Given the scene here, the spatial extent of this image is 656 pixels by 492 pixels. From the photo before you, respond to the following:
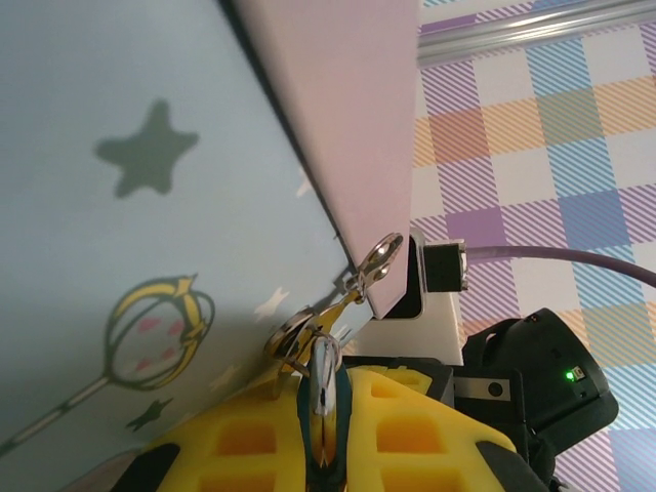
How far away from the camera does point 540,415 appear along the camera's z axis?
221mm

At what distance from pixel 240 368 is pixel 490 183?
0.67 m

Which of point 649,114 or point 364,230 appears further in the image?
point 649,114

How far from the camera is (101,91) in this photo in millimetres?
33

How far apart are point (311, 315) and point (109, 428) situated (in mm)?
42

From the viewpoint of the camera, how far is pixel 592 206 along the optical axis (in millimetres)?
627

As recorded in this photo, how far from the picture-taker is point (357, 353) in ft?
0.69

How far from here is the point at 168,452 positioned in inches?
2.35

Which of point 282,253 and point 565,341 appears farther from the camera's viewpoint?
point 565,341

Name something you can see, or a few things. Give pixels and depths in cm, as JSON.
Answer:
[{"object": "blue padlock", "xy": [326, 402], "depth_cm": 6.8}, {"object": "pale-blue cartoon tin", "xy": [133, 205], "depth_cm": 4.0}]

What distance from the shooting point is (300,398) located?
7.7cm

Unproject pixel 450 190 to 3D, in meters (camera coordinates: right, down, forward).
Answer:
(0.215, -0.096, 0.673)

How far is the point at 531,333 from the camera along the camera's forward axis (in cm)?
23.7

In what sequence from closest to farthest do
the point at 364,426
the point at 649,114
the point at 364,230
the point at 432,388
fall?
the point at 364,426 → the point at 364,230 → the point at 432,388 → the point at 649,114

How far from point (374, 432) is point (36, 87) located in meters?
0.06

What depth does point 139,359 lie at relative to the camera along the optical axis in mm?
51

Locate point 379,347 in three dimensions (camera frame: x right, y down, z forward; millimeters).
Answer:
(30, 52, 206)

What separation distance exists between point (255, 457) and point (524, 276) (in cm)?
66.0
